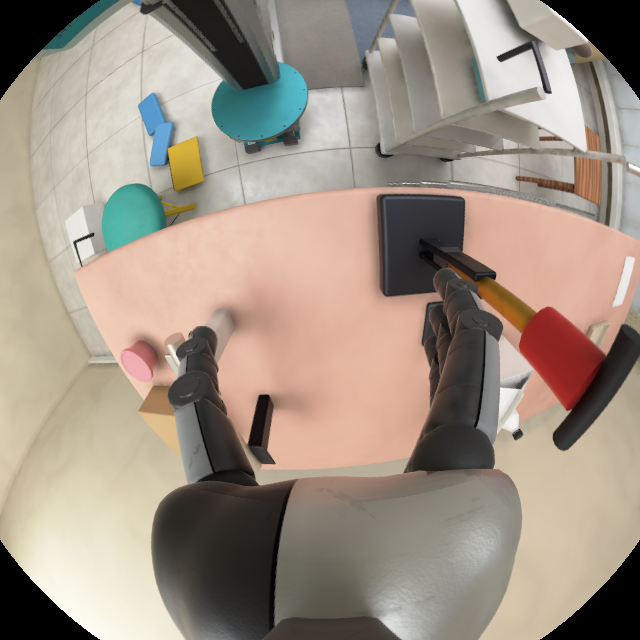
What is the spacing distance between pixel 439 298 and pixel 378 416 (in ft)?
1.145

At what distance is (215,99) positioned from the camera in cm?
63.3

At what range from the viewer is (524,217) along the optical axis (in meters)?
0.297

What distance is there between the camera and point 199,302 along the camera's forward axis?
38.8 cm

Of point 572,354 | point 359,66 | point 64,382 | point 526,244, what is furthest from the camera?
point 64,382

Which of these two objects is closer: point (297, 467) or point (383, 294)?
point (383, 294)

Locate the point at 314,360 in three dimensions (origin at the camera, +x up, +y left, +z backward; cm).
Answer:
(-8.0, 1.1, -45.9)

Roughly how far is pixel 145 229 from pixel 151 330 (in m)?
0.615

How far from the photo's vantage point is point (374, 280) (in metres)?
0.373

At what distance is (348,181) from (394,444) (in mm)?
1218

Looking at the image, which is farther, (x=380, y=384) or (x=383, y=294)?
(x=380, y=384)

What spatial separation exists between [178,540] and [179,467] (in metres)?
1.262

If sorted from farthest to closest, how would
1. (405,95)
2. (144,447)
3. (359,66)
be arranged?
(144,447), (359,66), (405,95)

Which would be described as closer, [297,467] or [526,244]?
[526,244]

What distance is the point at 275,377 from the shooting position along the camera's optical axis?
0.484 m

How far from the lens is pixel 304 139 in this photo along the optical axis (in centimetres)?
96.0

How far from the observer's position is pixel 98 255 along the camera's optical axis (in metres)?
1.195

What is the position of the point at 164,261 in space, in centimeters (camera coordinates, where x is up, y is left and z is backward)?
(10.4, 27.6, -34.3)

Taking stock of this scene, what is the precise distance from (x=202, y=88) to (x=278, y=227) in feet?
4.493

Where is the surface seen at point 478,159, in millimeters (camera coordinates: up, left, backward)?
(974, -962, -951)

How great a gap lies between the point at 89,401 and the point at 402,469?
2.325 metres

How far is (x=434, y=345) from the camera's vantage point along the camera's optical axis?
133mm

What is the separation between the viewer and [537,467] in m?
0.566
